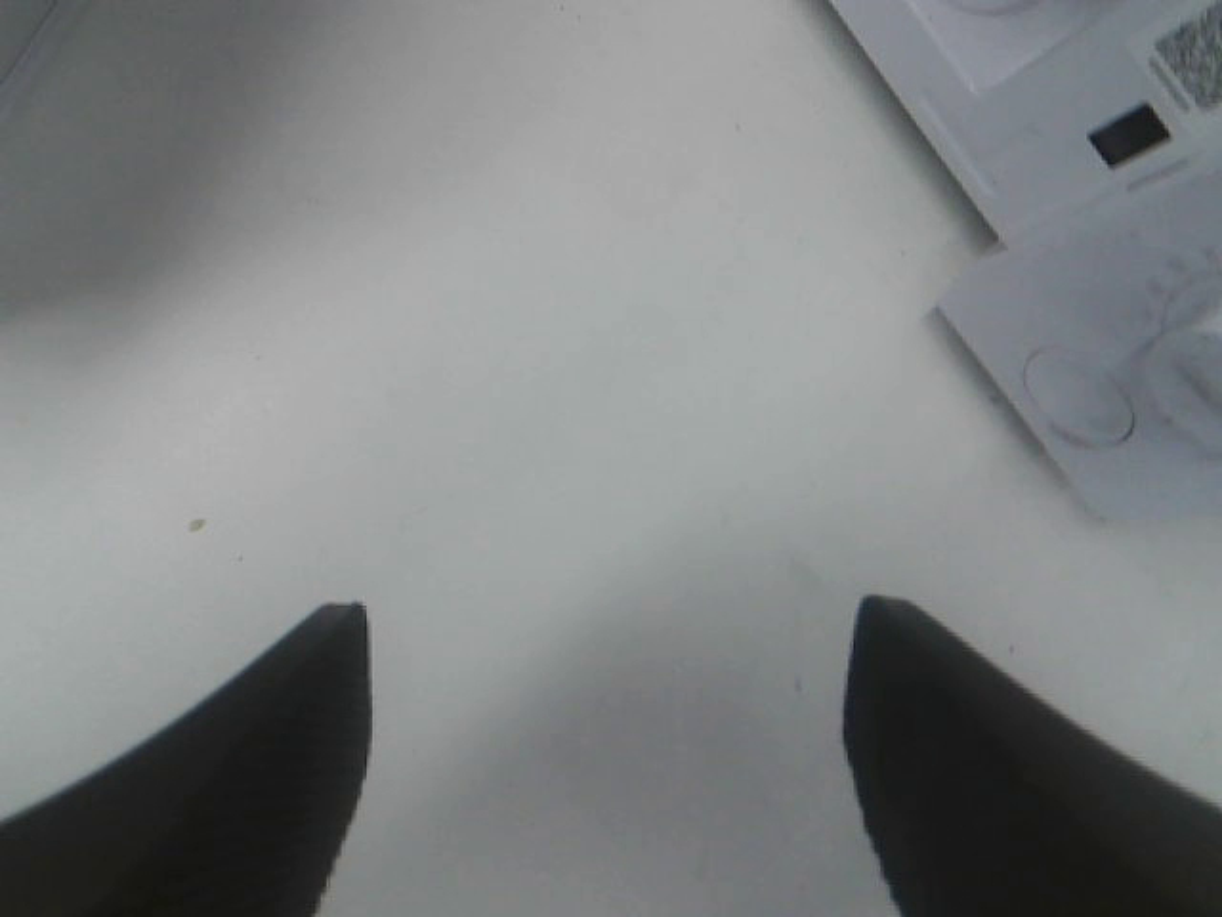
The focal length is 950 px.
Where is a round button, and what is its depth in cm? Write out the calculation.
Position in the image: (1079, 400)
Edges: (1039, 351), (1116, 444)
Size in the image = √((1116 - 1039)² + (444 - 351)²) = 121 px
Real size ≈ 3.6 cm
Distance from the camera = focal length · real size / size in the image = 950 · 3.6 / 121 = 28.3 cm
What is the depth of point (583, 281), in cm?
31.0
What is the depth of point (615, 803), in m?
0.289
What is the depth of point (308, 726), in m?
0.095
